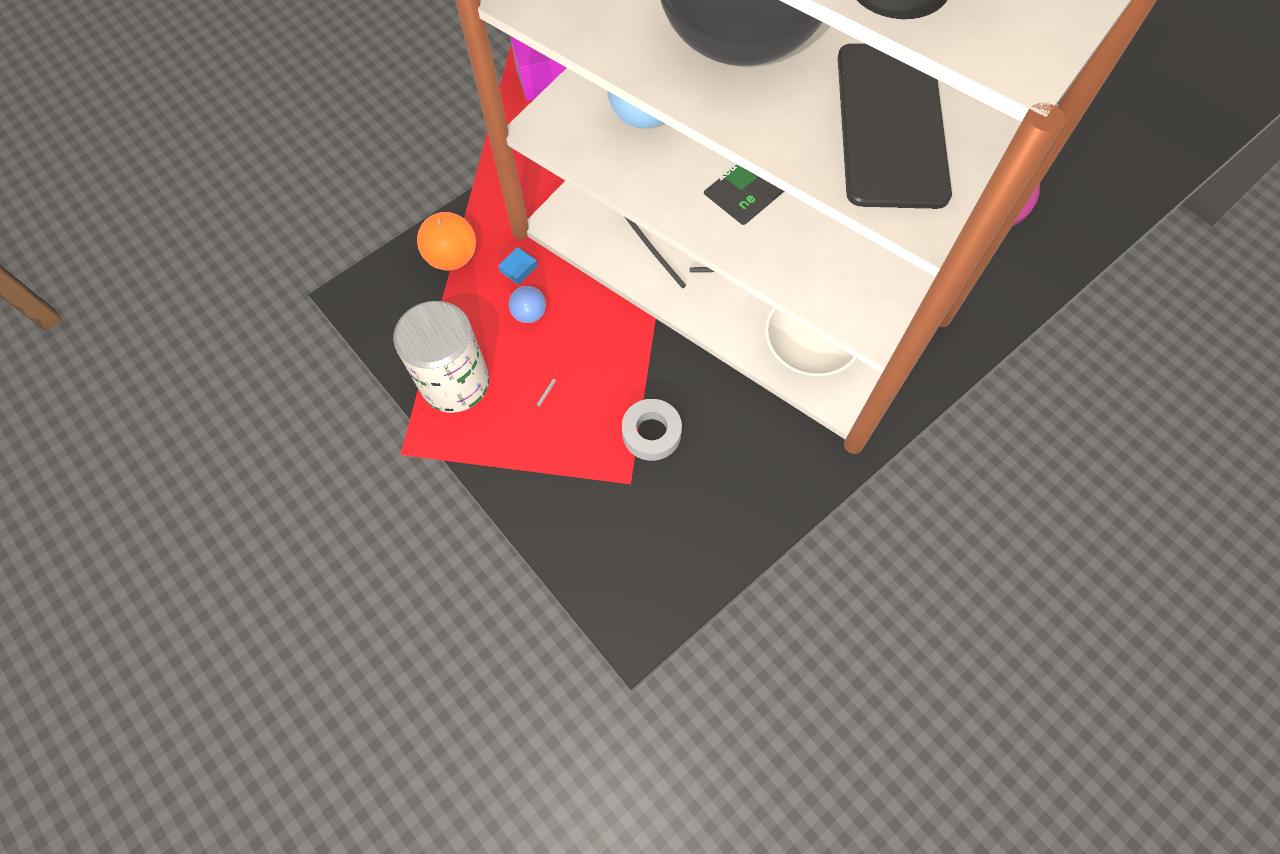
**Question:** Tell me the distance between the can @ (442, 356) and the ball @ (527, 304).
Options: 0.28 meters | 0.04 meters | 0.07 meters | 0.14 meters
**Answer:** 0.14 meters

**Question:** So how far away from us is the can @ (442, 356) in this picture?
Options: 0.79 meters | 0.50 meters
**Answer:** 0.79 meters

**Question:** The phone @ (891, 132) and the ball @ (527, 304): which one is nearer to the camera?
Options: the phone | the ball
**Answer:** the phone

**Question:** Could you estimate how far the spot at (208, 463) is from the camera?
Options: 3.02 meters | 1.82 meters | 5.01 meters | 8.32 meters
**Answer:** 1.82 meters

**Question:** In this picture, how far from the camera is the spot at (891, 159)?
Options: 1.10 meters | 0.62 meters | 0.35 meters
**Answer:** 0.62 meters

